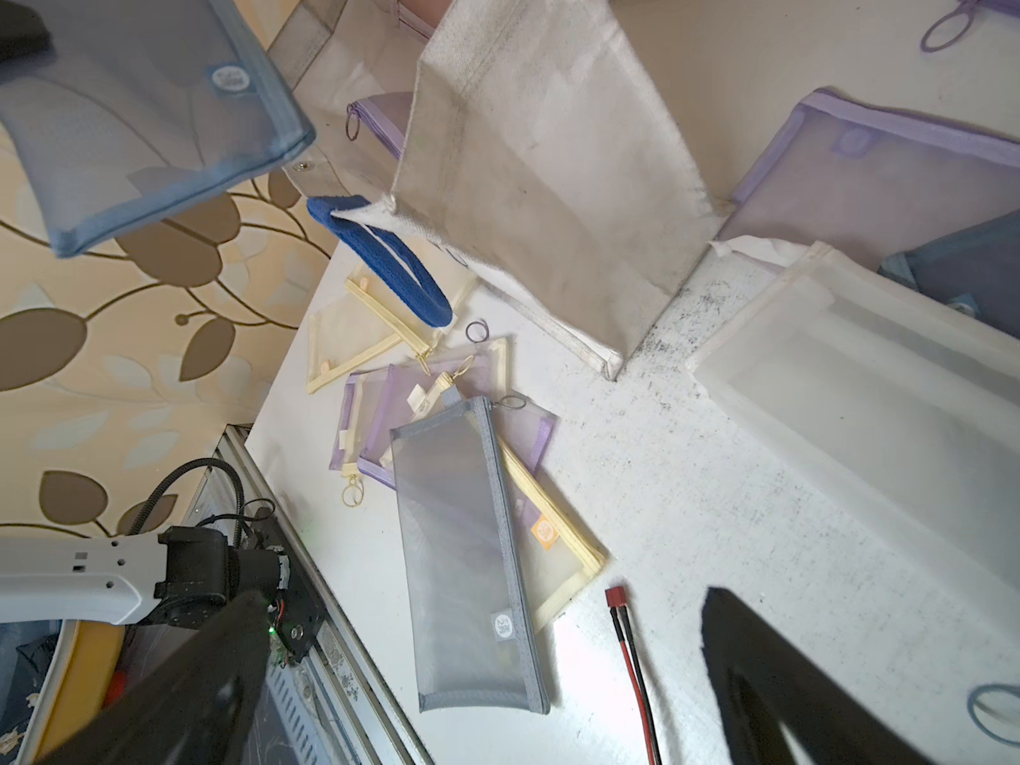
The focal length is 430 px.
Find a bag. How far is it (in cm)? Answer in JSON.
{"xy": [864, 179], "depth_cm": 27.7}
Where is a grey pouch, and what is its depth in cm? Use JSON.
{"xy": [476, 657], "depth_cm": 35.0}
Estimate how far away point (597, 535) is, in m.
0.323
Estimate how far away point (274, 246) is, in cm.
73.3
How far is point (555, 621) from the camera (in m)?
0.326
